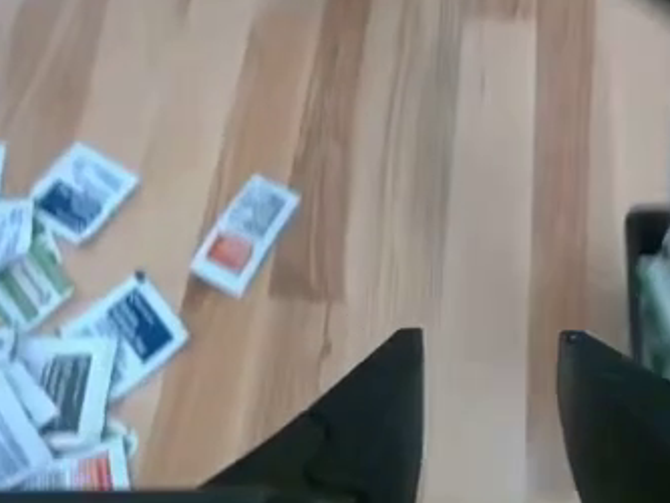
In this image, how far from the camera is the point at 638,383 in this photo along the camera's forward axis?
3.11 inches

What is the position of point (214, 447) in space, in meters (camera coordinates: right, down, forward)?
(-0.054, 0.090, 0.313)

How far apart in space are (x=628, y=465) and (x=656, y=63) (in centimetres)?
34.2

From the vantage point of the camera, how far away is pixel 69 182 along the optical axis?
38.8 centimetres

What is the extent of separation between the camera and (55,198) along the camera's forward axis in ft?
1.26

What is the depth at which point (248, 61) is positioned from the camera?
0.40m

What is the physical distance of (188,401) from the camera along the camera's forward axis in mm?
324

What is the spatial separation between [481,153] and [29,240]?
247 millimetres

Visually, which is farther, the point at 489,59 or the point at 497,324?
the point at 489,59

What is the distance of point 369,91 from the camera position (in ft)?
1.24

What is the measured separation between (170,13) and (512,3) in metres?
0.21

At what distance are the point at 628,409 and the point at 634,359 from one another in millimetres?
199

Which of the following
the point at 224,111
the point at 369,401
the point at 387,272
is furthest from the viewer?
the point at 224,111

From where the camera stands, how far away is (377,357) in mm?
95

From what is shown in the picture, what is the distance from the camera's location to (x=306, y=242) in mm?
347

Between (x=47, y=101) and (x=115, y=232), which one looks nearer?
(x=115, y=232)

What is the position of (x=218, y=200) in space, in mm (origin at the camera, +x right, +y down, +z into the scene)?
(-61, -28, 366)

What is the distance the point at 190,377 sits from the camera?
329mm

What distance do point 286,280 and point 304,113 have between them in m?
0.10

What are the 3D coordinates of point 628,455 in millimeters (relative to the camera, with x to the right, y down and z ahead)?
(35, 24, 73)

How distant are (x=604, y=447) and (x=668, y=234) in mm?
219

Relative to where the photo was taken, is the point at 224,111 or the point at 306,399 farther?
the point at 224,111

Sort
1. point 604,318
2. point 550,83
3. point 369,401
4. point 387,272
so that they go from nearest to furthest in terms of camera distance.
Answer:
point 369,401, point 604,318, point 387,272, point 550,83
